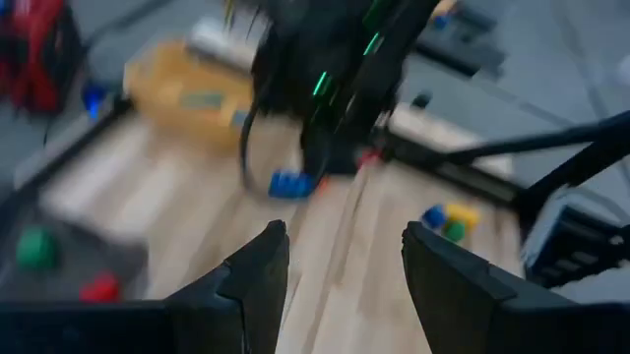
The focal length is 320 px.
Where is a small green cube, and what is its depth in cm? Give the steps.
Location: (35, 251)
Edges: (36, 227), (36, 268)
Span in the image = 268 - 227 = 41 px
Real span ≈ 4.7 cm
Distance = focal length × real span / span in the image = 320 × 4.7 / 41 = 36.7 cm
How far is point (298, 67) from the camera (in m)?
0.254
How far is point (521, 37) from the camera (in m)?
2.936
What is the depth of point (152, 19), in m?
2.028
